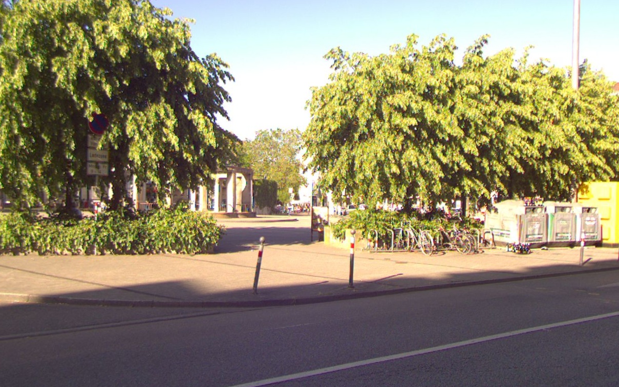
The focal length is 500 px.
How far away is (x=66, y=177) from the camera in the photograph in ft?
45.6

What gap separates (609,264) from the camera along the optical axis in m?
14.2

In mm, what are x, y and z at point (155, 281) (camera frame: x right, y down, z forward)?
(-2829, 1556, 9072)

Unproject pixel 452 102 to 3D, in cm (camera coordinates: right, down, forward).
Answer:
(466, -285, 1675)

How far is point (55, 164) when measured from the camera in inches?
510

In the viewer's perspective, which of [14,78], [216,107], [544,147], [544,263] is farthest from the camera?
[544,147]

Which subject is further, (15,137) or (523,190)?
(523,190)

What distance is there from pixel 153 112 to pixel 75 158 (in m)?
2.30

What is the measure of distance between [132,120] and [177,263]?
12.3ft

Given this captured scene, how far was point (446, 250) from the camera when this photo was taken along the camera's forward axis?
15.6 m

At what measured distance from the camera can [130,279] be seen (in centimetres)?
924

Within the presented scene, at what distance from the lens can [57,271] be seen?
32.8ft

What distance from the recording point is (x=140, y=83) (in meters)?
13.5

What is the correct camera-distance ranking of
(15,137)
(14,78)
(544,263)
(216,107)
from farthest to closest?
(216,107)
(544,263)
(15,137)
(14,78)

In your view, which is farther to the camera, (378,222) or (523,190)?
(523,190)

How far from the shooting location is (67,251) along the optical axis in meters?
13.1

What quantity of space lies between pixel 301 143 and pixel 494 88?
23.0 feet

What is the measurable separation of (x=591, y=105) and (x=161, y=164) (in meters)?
18.2

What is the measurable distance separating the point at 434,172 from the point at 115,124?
396 inches

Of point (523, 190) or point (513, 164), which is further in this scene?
point (523, 190)

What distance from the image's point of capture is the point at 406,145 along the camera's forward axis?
612 inches

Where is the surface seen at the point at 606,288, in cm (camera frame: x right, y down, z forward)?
(550, 171, 968)

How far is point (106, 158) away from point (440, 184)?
10.5 meters
